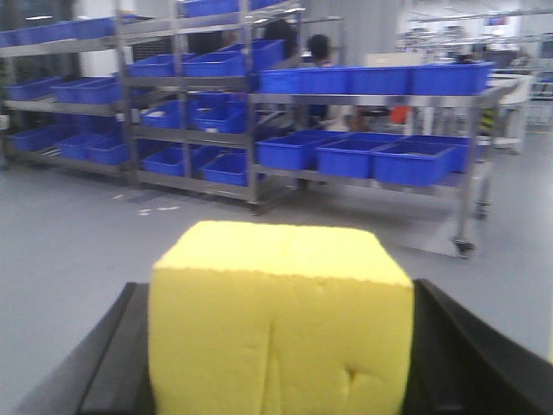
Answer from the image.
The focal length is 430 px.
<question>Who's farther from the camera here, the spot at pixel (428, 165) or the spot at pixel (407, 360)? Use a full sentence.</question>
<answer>Of the spot at pixel (428, 165) and the spot at pixel (407, 360), the one farther from the camera is the spot at pixel (428, 165).</answer>
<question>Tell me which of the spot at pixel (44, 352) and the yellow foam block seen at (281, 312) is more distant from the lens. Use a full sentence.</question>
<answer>Checking the spot at pixel (44, 352) against the yellow foam block seen at (281, 312), the farther from the camera turns out to be the spot at pixel (44, 352).</answer>
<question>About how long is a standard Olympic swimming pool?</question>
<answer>50 metres</answer>
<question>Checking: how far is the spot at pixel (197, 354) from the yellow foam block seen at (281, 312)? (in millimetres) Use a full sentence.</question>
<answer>The real-world distance between the spot at pixel (197, 354) and the yellow foam block seen at (281, 312) is approximately 19 mm.</answer>
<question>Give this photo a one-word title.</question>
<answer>Storage</answer>
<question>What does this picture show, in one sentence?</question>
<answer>It shows a yellow blocky object close to the camera in a large indoor space, with racks of blue bins in the background.</answer>
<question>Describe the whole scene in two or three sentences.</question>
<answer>A blurry yellow object with rounded corners fills the lower middle of the view, with dark shapes on either side of it. Behind it is a wide grey floor, and further back are metal shelving racks holding many blue bins.</answer>
